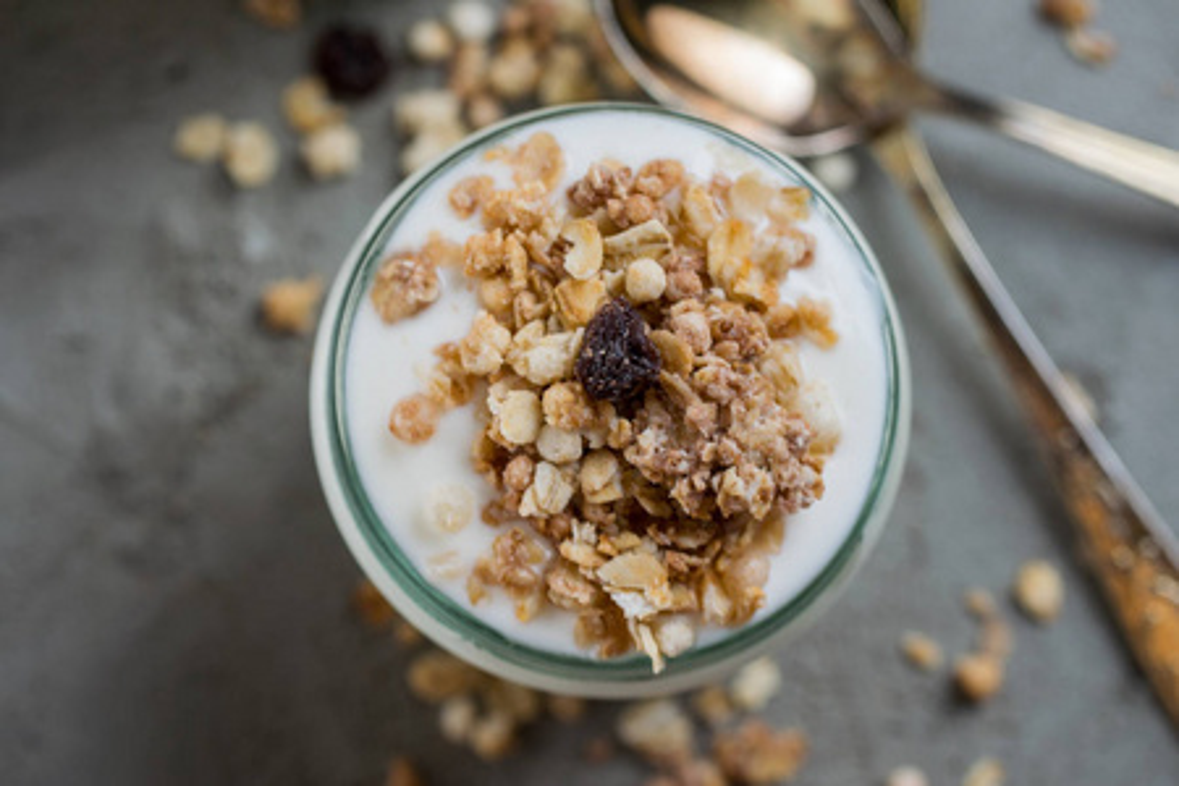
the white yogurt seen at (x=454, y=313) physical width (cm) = 6.8
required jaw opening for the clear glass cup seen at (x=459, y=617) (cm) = 7.5
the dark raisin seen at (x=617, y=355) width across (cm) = 0.9
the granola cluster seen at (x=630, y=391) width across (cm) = 5.5
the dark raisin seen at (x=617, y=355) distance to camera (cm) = 23.1
